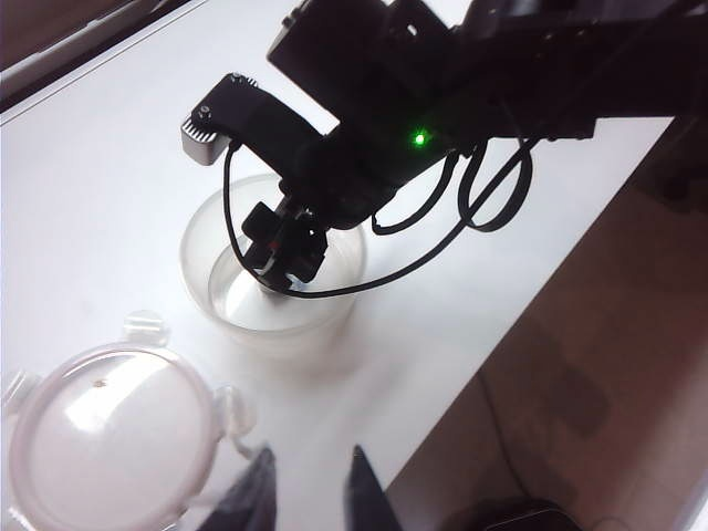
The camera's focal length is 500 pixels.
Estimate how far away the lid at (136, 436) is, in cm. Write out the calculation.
True size ≈ 16.5 cm
Edges: (11, 436), (220, 436)
Apparent size = 220 - 11 = 209 px
Distance = focal length * true size / apparent size = 500 * 16.5 / 209 = 39.5 cm
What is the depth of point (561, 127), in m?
0.230
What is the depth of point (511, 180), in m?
0.560
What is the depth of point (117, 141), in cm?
54.9
